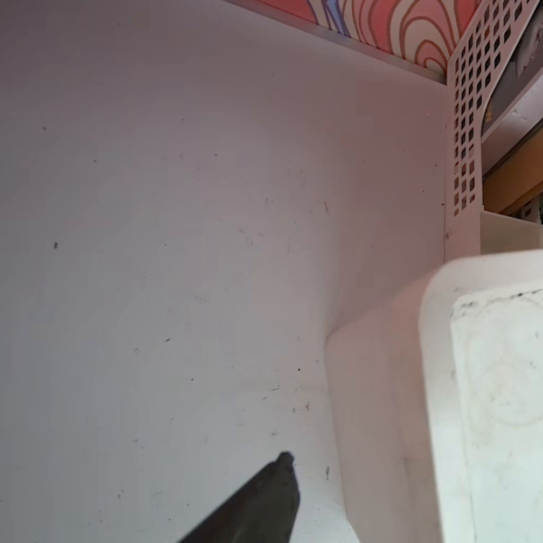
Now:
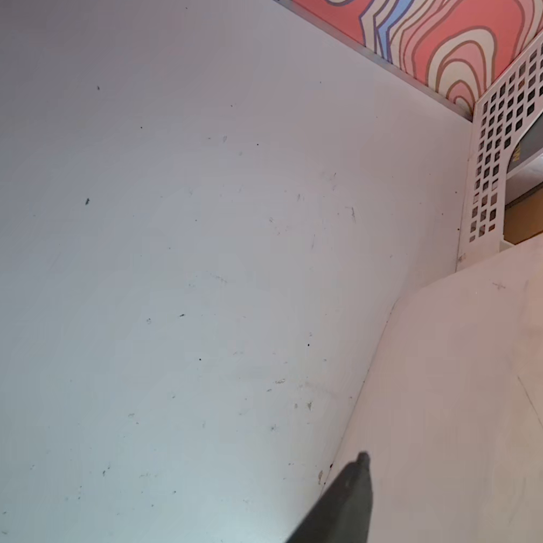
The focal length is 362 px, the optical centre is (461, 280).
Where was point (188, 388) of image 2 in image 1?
[185, 408]
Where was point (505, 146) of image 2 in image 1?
[477, 106]
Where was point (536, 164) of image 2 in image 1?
[509, 121]
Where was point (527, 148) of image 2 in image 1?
[497, 105]
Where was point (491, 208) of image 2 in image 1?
[470, 177]
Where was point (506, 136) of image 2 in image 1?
[477, 94]
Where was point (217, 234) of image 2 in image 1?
[189, 254]
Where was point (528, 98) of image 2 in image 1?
[494, 48]
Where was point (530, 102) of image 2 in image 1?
[496, 51]
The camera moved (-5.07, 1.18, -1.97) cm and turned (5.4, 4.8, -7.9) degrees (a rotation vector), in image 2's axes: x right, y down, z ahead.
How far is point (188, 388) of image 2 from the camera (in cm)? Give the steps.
Same point in image 1: (185, 408)
Lens distortion: small, but non-square pixels can throw off triangulation
Estimated depth ≈ 30.2 cm
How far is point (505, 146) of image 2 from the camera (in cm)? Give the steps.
Same point in image 1: (477, 106)
Lens distortion: small, but non-square pixels can throw off triangulation
Estimated depth ≈ 46.5 cm
